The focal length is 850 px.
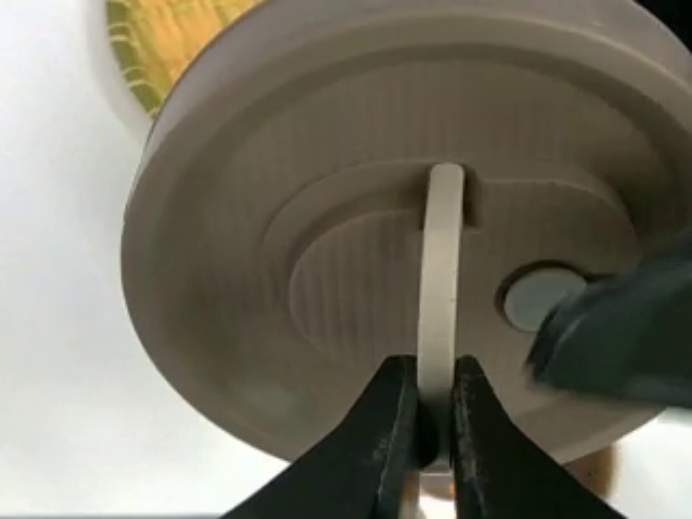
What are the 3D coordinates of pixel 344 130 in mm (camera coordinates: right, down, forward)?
(0, -20, 133)

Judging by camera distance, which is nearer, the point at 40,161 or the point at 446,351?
the point at 446,351

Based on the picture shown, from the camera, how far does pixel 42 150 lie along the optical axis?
0.40 meters

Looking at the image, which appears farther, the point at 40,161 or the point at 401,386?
the point at 40,161

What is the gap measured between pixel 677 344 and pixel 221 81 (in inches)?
2.95

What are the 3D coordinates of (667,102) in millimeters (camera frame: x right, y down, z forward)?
(49, -24, 126)

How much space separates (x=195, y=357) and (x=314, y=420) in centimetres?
2.9

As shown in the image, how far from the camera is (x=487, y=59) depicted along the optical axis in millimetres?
126

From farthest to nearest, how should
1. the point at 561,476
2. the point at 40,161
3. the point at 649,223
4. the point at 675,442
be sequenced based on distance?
the point at 675,442
the point at 40,161
the point at 649,223
the point at 561,476

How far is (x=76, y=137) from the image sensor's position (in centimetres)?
40.8

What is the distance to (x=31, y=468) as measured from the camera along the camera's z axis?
0.37m

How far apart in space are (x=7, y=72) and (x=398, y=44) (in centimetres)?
33.2

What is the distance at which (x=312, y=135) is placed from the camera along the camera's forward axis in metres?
0.13

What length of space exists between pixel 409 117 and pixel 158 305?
0.05m

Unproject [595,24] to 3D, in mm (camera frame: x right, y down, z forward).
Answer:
(37, -34, 121)

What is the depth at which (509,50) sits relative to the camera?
123mm

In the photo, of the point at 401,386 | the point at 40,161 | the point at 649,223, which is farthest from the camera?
the point at 40,161

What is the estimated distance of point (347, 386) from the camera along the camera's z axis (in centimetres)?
16.6

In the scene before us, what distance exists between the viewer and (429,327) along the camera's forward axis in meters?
0.13

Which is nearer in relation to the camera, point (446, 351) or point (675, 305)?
point (675, 305)

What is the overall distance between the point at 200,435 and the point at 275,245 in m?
0.27

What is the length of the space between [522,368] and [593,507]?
0.289ft

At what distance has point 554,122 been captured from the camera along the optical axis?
0.13m
